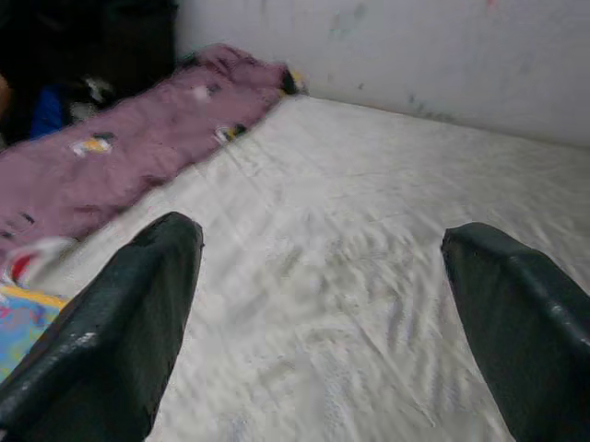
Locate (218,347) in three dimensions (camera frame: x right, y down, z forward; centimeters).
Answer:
(-10.2, 17.2, 49.3)

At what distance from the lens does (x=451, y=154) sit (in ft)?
3.485

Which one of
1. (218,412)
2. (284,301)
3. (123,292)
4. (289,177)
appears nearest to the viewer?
(123,292)

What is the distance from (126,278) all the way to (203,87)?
4.278 feet

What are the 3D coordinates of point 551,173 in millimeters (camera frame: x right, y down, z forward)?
(690, -117, 1007)

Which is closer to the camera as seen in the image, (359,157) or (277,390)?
(277,390)

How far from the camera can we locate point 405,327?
542mm

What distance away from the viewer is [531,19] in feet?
3.535

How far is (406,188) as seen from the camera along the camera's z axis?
0.882 meters

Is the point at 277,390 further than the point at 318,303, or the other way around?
the point at 318,303

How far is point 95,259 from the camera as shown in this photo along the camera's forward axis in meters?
0.619

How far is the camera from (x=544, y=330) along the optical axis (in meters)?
0.063

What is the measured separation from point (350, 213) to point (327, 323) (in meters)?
0.296

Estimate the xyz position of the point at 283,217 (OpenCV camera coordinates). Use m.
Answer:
(-0.024, 0.001, 0.747)

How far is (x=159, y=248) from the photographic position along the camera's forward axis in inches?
2.96

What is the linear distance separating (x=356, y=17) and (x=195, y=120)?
2.134 ft

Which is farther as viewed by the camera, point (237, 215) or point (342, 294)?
point (237, 215)

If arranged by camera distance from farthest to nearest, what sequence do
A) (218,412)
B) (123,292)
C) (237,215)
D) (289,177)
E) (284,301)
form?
1. (289,177)
2. (237,215)
3. (284,301)
4. (218,412)
5. (123,292)

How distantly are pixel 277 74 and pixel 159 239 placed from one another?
4.392 ft

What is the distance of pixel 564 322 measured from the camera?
2.36 inches

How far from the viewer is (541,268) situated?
0.070 metres

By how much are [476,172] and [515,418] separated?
3.328 feet

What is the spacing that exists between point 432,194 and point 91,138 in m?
0.857
